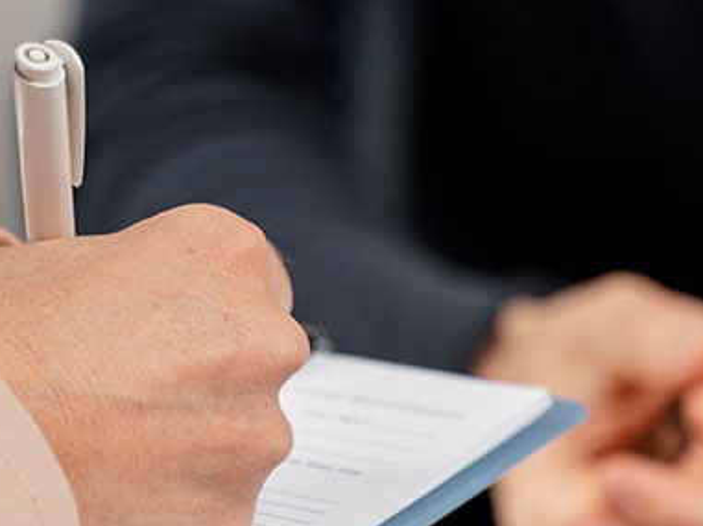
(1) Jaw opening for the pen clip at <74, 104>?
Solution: 4mm.
